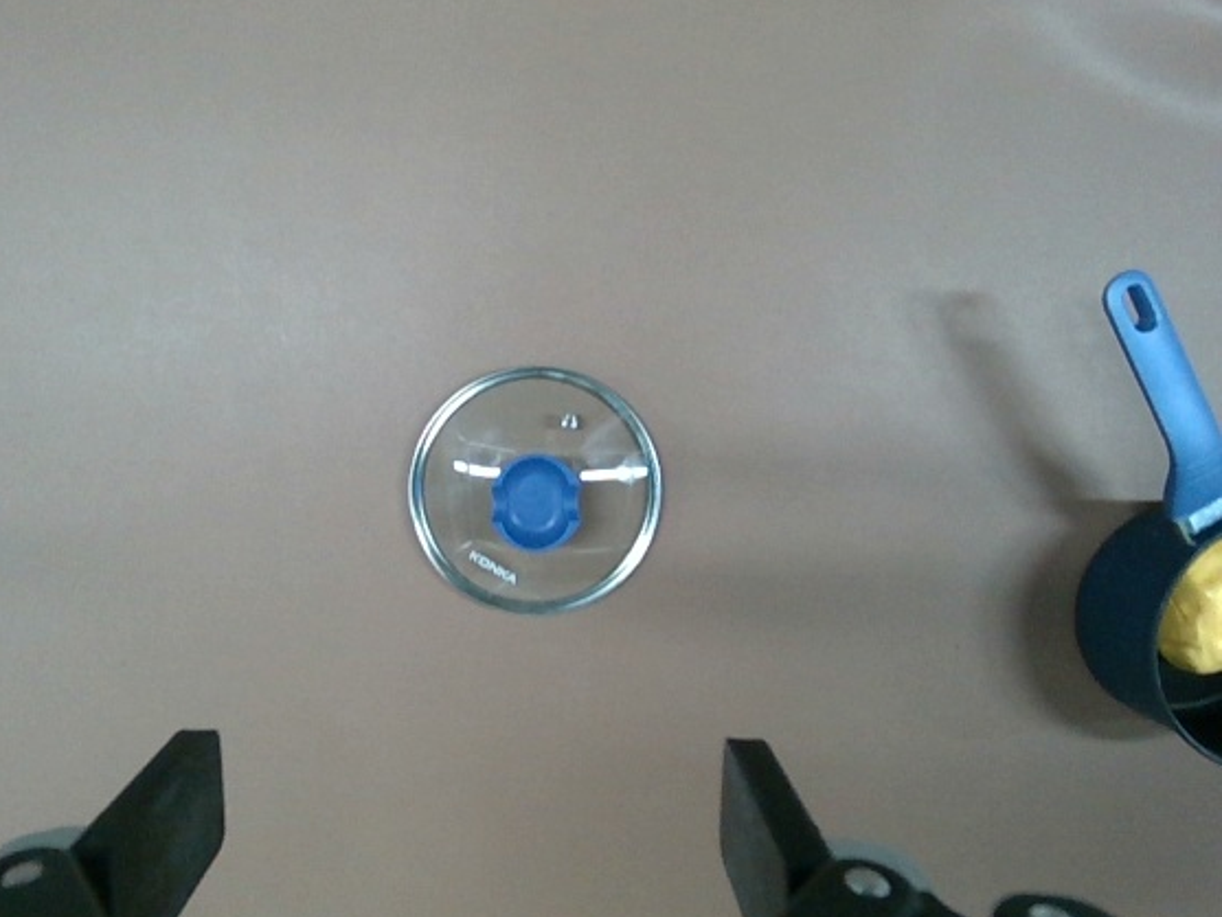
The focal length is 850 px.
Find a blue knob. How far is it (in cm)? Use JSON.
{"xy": [536, 488], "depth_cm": 53.1}
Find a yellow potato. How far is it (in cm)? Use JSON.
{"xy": [1190, 632], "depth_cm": 56.0}
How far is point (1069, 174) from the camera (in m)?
0.58
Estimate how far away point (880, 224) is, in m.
0.58
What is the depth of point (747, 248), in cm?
57.9
